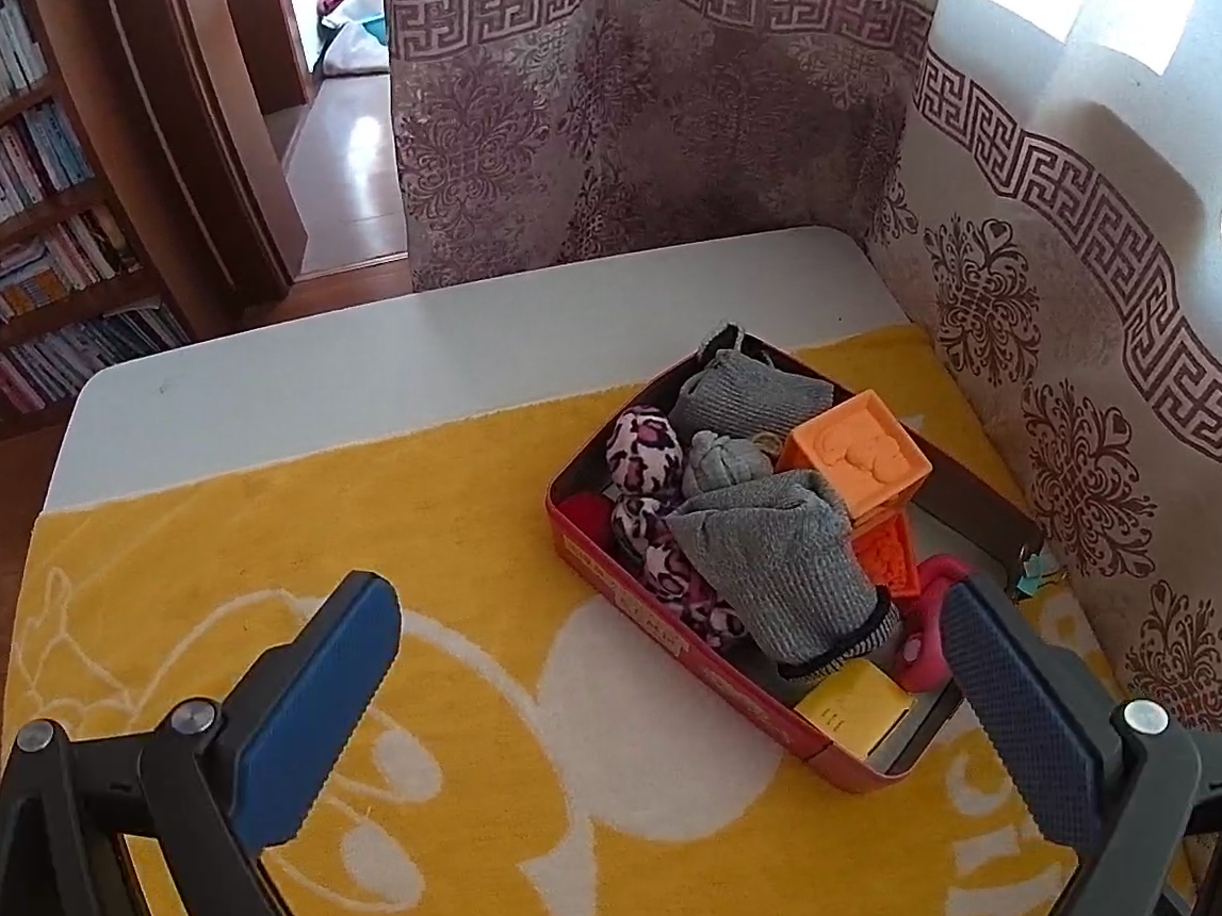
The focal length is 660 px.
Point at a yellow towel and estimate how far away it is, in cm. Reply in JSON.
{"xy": [548, 827], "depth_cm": 28.0}
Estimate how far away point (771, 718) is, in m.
0.291
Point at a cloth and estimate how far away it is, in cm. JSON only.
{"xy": [743, 398], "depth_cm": 36.0}
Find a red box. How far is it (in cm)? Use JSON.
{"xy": [950, 494], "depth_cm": 37.5}
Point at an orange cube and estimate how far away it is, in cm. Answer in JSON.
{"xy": [867, 456], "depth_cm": 30.2}
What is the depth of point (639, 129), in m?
0.567
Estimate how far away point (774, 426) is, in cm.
35.7
